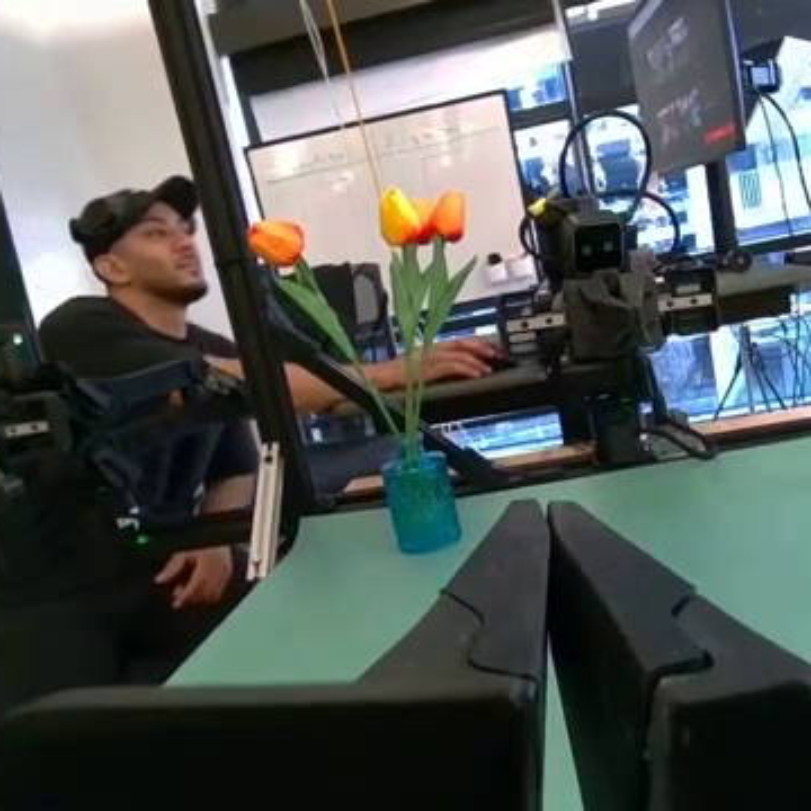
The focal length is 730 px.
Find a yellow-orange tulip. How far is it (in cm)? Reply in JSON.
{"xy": [399, 224], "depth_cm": 59.2}
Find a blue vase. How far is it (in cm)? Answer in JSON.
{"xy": [415, 476], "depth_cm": 67.4}
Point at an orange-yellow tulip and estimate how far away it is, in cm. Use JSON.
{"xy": [275, 235], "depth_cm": 56.6}
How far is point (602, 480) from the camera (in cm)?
75.4
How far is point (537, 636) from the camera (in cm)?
6.6
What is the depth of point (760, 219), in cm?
333.1
